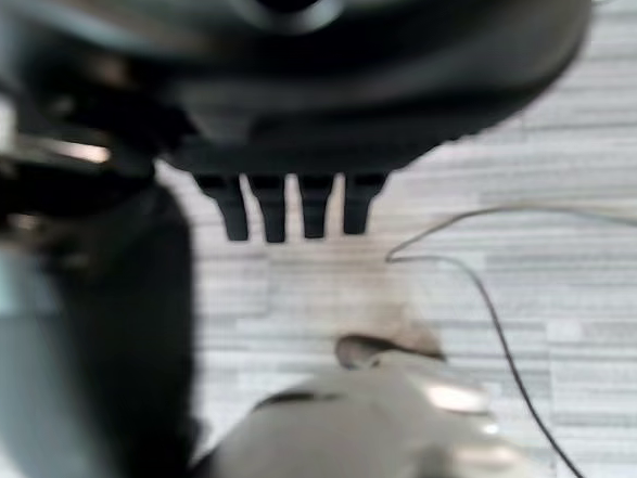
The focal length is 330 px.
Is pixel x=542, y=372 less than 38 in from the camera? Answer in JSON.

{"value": true}

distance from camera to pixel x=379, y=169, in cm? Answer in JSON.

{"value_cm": 7.9}

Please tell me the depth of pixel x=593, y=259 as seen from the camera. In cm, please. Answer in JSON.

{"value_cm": 54.2}

